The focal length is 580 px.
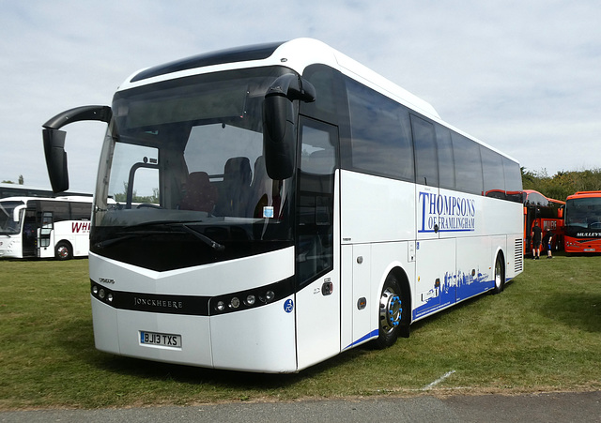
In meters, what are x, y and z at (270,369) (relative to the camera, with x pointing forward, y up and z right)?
(5.74, -1.55, -0.29)

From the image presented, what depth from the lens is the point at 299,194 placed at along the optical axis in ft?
19.4

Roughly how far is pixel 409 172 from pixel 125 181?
4.21 metres

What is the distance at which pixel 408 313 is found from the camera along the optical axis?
28.0 feet

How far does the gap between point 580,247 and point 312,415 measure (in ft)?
89.3

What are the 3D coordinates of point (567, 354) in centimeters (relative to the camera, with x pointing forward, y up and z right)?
(773, -189, 354)

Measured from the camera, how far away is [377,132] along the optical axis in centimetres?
764

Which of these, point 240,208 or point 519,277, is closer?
point 240,208

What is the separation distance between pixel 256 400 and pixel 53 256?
965 inches

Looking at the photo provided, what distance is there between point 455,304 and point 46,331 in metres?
7.65

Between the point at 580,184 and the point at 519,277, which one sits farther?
the point at 580,184

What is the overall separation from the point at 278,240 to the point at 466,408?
2.37 m

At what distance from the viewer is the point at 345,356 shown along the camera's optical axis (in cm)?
761

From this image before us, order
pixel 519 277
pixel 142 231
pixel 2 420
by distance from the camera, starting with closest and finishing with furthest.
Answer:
pixel 2 420, pixel 142 231, pixel 519 277

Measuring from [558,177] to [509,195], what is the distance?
66.5 meters

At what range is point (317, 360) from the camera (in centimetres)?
616

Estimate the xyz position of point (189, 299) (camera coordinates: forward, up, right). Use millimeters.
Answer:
(5836, -884, -1115)

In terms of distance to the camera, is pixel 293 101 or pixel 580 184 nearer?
pixel 293 101

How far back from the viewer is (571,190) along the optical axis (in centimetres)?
6450

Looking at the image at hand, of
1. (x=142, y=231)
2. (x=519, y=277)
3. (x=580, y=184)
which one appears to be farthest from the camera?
(x=580, y=184)

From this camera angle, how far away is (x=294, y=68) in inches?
235

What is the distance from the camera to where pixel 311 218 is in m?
6.09

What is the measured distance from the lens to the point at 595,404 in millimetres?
5578
